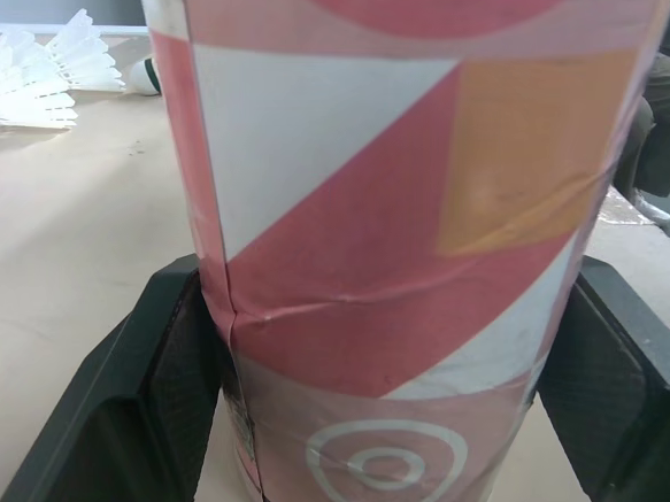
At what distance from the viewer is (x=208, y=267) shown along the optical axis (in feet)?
0.204

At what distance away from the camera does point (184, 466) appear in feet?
0.216

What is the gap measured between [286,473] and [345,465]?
0.012m

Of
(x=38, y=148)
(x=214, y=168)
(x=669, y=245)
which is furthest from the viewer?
(x=38, y=148)

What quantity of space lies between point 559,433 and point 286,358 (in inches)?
1.82

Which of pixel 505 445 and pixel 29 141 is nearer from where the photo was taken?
pixel 505 445

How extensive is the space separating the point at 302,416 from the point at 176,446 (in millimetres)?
18

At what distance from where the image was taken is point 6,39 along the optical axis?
0.876 ft

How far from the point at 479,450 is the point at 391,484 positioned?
15mm

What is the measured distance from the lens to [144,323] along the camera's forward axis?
6.4cm

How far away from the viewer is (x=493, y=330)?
0.188 ft

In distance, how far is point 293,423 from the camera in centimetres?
6.7

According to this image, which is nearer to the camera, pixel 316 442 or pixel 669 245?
pixel 316 442

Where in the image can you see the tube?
(398, 260)

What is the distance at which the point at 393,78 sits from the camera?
0.046 m

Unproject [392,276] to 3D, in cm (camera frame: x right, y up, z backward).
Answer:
(0.7, -0.3, -5.3)

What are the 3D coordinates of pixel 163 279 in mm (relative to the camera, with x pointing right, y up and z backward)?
(-27, -5, -71)

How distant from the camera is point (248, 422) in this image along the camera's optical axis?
73mm
